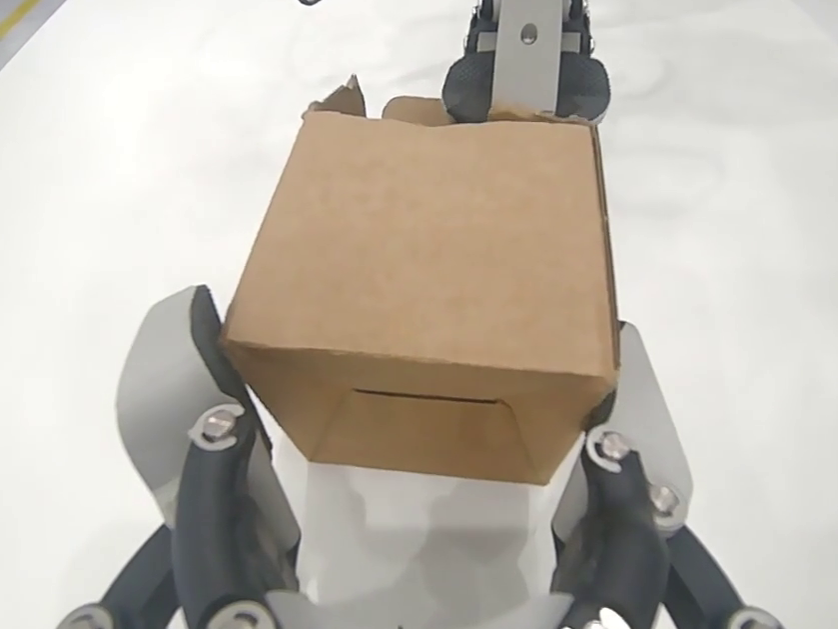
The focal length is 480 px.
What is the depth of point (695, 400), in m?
0.171
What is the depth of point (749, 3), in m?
0.343
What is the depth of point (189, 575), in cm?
6.5
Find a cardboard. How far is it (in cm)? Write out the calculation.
Pixel: (422, 312)
Opposite edges: (250, 254), (616, 323)
Size in the image = sqrt((616 - 250)^2 + (323 - 254)^2) = 372 px
True size ≈ 8.1 cm
Depth = focal length * true size / size in the image = 480 * 8.1 / 372 = 10.5 cm
